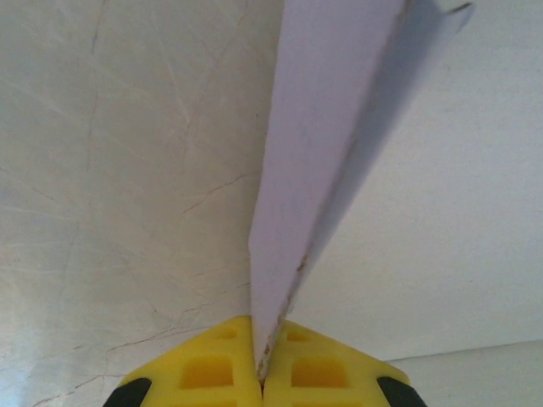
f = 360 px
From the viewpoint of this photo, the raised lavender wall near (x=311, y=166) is 6 cm away.
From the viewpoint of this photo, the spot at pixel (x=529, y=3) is 7 cm away.
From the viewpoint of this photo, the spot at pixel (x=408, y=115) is 8 cm away.
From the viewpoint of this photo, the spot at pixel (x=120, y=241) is 8 cm away.
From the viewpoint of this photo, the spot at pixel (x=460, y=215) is 10 cm away.
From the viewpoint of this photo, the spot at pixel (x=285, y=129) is 7 cm away.
